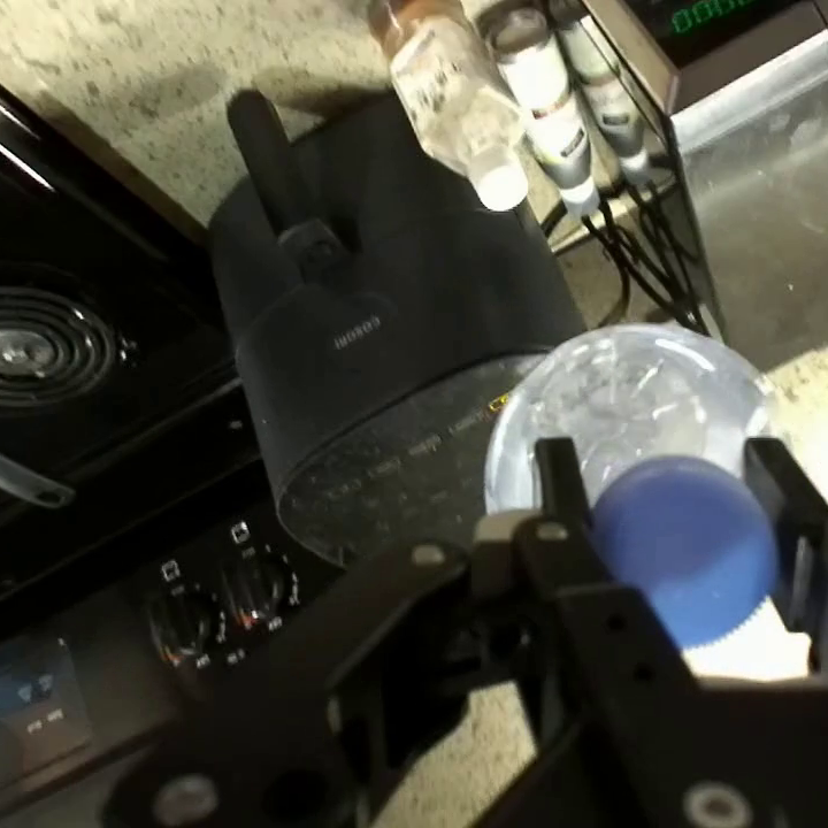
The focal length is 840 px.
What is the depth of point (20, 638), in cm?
76.8
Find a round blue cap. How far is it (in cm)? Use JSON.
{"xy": [684, 533], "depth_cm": 13.8}
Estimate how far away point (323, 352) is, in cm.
57.0
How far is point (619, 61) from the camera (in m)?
0.464
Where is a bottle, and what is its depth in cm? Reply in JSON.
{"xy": [465, 116], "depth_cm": 51.9}
